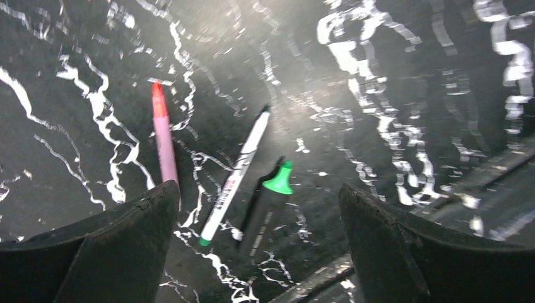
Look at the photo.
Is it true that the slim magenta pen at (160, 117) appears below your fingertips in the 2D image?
No.
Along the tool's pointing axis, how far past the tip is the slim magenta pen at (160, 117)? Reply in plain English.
Depth-wise, along the approach, the slim magenta pen at (160, 117) lies in front of the fingers by 70 mm.
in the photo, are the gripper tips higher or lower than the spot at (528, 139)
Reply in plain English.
The gripper tips are lower in the photo.
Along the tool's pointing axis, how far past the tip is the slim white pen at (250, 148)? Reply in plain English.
Depth-wise, along the approach, the slim white pen at (250, 148) lies in front of the fingers by 66 mm.
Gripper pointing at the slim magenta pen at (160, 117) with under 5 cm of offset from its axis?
No.
